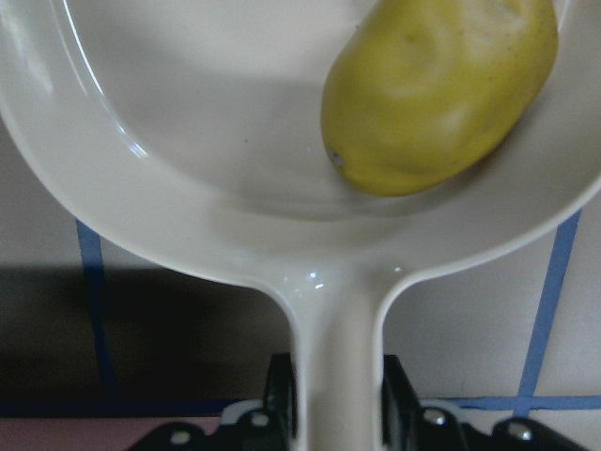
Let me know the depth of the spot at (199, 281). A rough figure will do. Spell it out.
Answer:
Nine inches
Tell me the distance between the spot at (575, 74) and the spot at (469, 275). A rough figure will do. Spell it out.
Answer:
Four inches
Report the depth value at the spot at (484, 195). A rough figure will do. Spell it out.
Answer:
Seven inches
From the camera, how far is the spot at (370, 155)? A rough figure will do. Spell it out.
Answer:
Six inches
